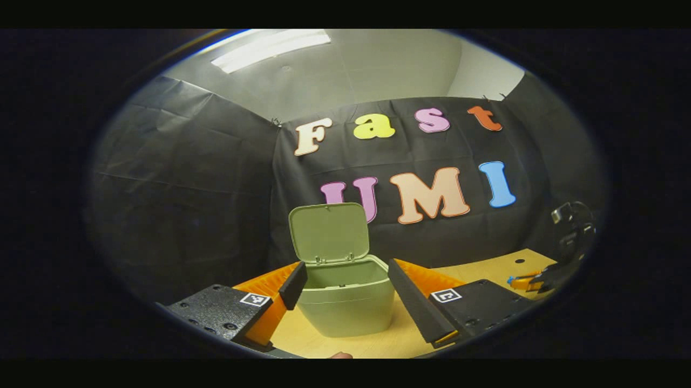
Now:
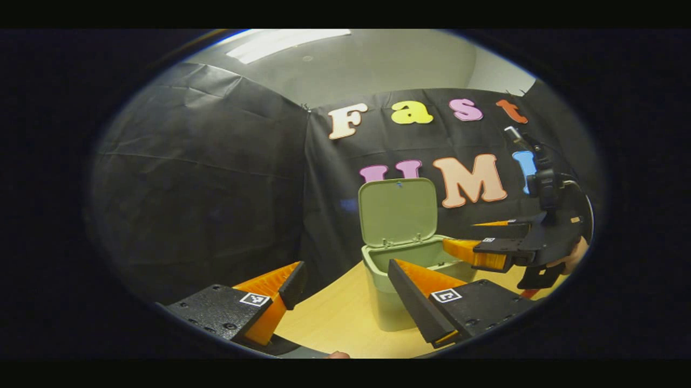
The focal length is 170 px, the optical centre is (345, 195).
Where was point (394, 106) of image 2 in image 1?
[357, 121]
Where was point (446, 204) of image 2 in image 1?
[402, 220]
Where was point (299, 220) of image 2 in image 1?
[265, 234]
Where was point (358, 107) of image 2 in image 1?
[324, 122]
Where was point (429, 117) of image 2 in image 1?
[391, 131]
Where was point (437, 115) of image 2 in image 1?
[400, 127]
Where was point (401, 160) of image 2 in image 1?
[358, 177]
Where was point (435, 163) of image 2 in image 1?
[392, 179]
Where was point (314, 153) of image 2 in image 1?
[281, 169]
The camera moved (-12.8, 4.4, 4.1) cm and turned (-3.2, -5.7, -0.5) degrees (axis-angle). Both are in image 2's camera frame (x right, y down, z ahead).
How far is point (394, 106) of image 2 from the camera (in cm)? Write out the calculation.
In image 1: (357, 121)
Lens distortion: too large to triangulate
Depth by eye ≈ 93.4 cm
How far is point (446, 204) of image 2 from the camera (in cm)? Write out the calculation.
In image 1: (402, 220)
Lens distortion: too large to triangulate
Depth by eye ≈ 69.3 cm
